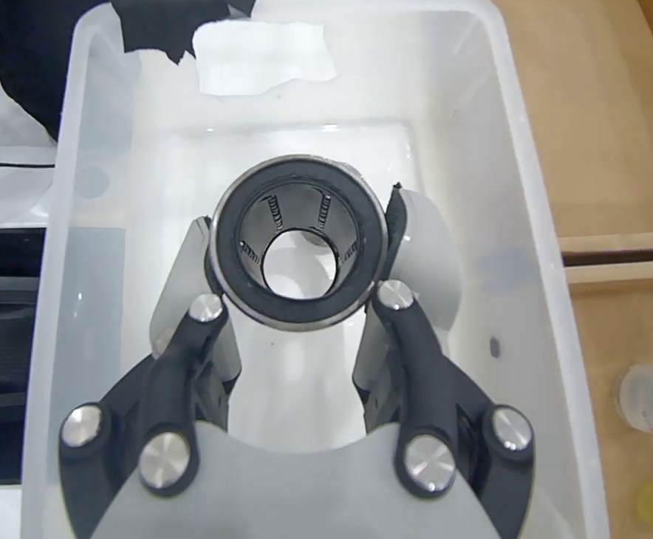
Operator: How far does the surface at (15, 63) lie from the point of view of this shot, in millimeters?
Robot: 390 millimeters
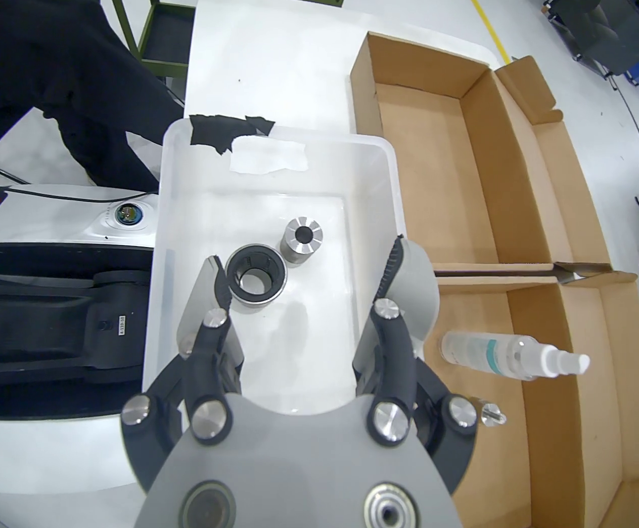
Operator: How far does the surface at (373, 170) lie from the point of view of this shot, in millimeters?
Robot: 242 millimeters
